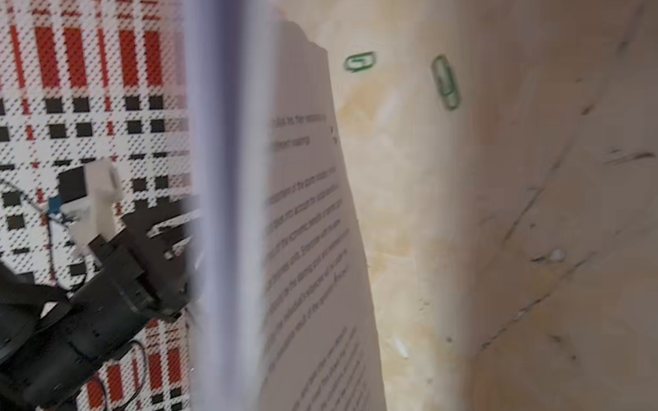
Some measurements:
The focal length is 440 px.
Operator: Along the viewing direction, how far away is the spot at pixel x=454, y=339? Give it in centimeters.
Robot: 26.1 centimetres
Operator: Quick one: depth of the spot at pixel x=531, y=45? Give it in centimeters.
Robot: 21.5 centimetres
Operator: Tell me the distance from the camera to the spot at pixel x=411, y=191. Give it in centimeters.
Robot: 27.7 centimetres
